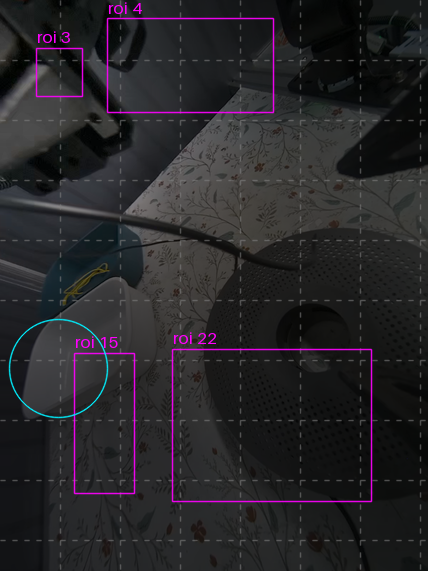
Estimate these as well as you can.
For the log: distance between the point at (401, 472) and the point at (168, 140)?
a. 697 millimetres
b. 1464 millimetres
a
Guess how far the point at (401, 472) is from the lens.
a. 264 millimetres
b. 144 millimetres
b
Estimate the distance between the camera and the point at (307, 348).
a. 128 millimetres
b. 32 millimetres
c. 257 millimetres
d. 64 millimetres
c
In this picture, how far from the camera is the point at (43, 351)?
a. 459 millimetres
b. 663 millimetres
a
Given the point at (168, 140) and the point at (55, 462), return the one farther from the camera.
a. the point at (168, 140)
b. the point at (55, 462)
a
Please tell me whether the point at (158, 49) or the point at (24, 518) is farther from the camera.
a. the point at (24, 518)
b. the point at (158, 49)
b
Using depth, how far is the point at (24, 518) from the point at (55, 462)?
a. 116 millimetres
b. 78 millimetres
b
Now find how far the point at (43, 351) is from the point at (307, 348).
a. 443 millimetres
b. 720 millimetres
a
